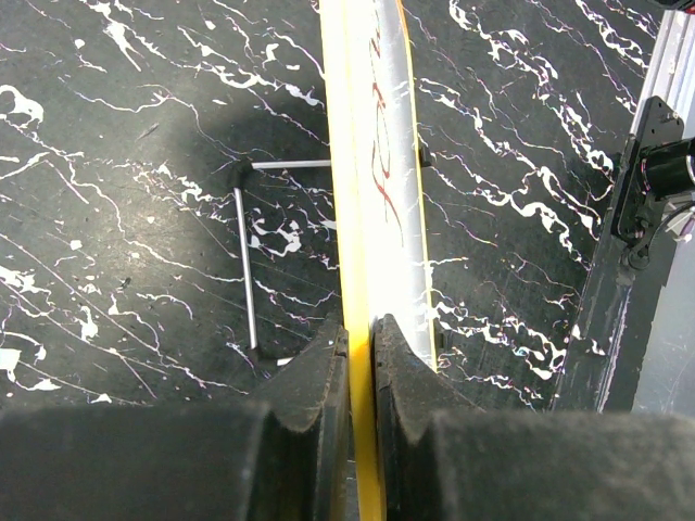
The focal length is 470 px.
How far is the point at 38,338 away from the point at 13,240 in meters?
0.063

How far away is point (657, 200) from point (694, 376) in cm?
23.5

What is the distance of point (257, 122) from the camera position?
36.8cm

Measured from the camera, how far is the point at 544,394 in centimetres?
46.8

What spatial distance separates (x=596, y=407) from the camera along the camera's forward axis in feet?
1.631

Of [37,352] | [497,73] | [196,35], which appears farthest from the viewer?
[497,73]

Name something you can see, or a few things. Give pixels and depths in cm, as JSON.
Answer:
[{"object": "tabletop", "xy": [189, 130], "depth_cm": 34.7}]

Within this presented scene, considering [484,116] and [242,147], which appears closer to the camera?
[242,147]

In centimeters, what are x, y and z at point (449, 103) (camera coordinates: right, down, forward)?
(9.7, -15.0, 44.4)

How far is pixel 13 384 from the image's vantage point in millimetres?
294

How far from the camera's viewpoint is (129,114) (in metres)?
0.332

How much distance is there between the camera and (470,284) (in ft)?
1.441

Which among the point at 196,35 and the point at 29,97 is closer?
the point at 29,97

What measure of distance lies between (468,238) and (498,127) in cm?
12.2

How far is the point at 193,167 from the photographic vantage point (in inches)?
13.64

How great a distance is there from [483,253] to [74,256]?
338 mm

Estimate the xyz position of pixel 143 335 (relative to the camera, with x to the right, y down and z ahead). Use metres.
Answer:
(-0.138, 0.052, 0.325)

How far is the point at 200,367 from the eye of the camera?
1.109 ft
